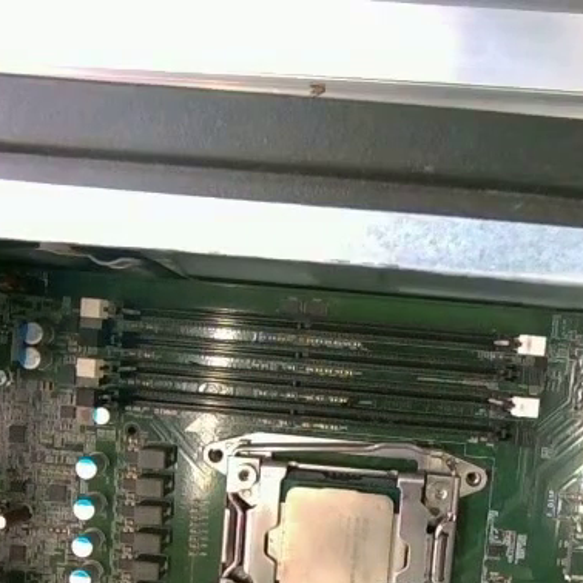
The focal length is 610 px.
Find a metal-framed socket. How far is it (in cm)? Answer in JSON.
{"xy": [239, 545], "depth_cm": 22.4}
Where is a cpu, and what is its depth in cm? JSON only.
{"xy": [338, 549], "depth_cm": 22.0}
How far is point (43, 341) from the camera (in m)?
0.225
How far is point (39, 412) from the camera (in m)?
0.228
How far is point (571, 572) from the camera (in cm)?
22.7
